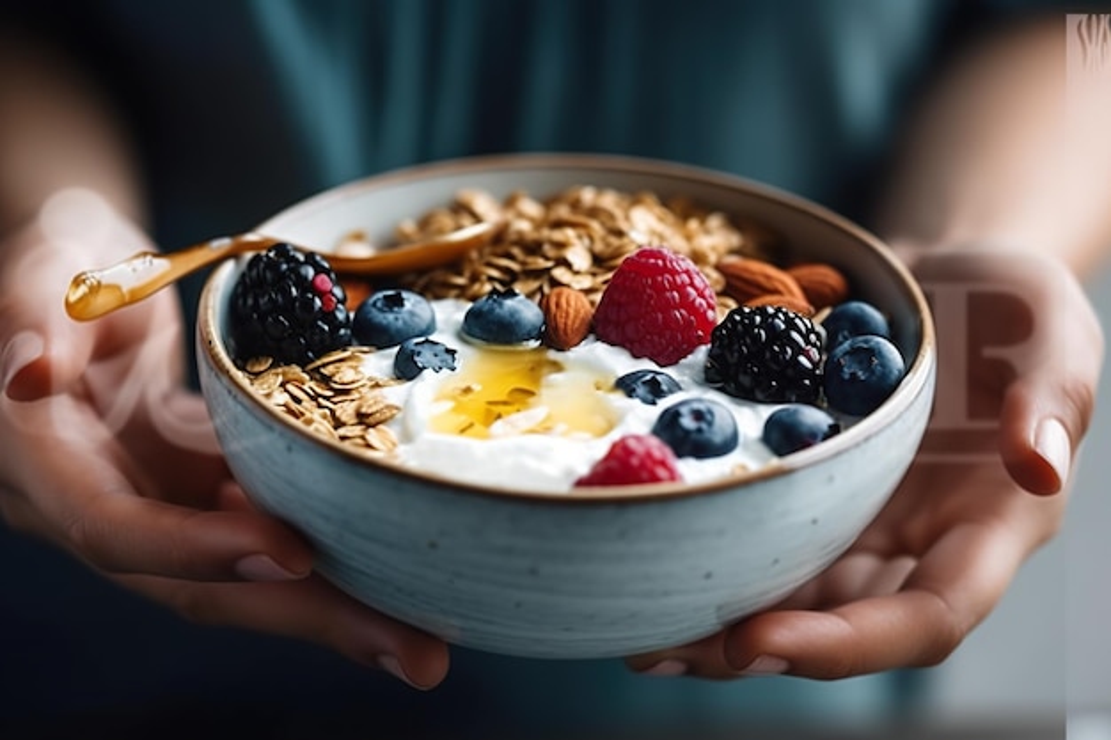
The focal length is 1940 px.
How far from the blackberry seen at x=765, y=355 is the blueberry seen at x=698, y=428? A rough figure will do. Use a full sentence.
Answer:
The Euclidean distance from the blueberry seen at x=698, y=428 to the blackberry seen at x=765, y=355 measures 3 cm.
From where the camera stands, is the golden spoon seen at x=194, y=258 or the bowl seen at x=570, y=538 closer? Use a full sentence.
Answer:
The golden spoon seen at x=194, y=258 and the bowl seen at x=570, y=538 differ in depth, and the closer of them is the bowl.
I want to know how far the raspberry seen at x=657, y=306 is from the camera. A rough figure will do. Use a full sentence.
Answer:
The raspberry seen at x=657, y=306 lies at roughly 40 cm from the camera.
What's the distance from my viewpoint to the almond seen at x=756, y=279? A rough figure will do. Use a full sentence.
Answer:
By my estimate, the almond seen at x=756, y=279 is 43 cm from the camera.
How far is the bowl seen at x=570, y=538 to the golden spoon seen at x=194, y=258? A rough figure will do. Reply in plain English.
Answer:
Straight-line distance, the bowl seen at x=570, y=538 to the golden spoon seen at x=194, y=258: 12 cm.
